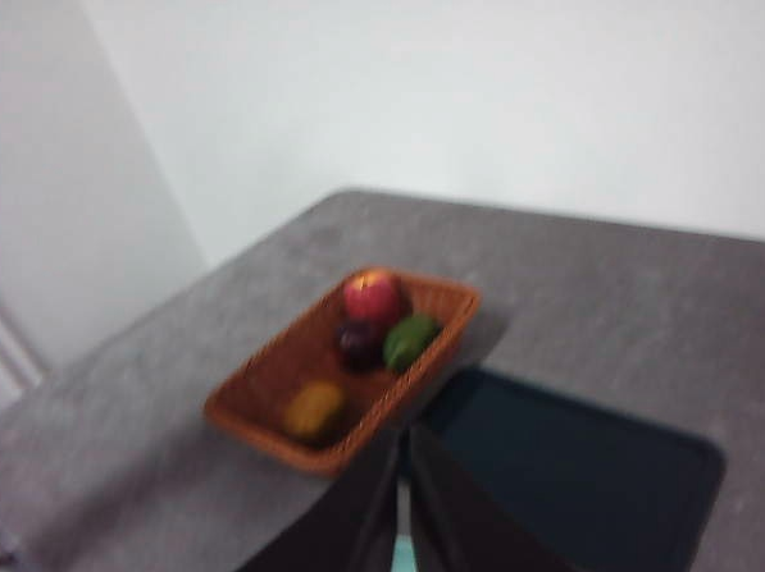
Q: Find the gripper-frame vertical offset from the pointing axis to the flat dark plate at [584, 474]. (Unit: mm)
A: 250 mm down
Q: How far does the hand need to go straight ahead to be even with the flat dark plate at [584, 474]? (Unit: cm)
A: 31.6 cm
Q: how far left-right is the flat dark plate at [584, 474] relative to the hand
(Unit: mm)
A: 161 mm right
